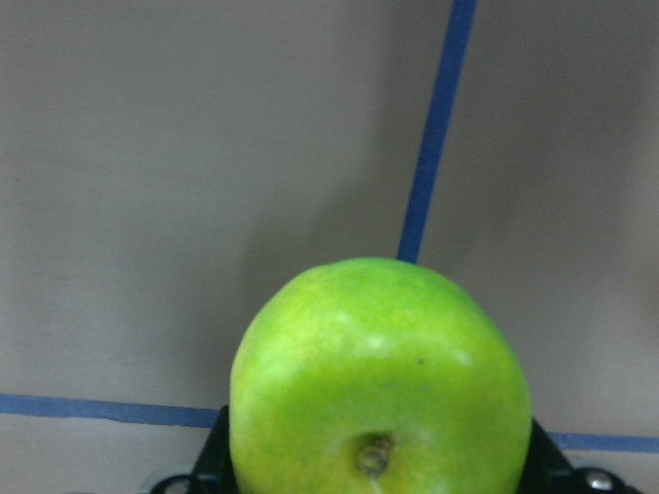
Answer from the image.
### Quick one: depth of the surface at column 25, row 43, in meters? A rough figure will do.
Roughly 0.18 meters.

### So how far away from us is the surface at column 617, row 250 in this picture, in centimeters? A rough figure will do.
It's roughly 23 centimeters from the lens.

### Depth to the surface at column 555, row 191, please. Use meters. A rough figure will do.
I'd estimate 0.22 meters.

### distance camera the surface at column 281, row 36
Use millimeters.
186 millimeters from the camera.

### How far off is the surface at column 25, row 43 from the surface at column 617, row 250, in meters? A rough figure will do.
They're about 0.27 meters apart.

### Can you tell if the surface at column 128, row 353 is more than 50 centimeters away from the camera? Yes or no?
No.

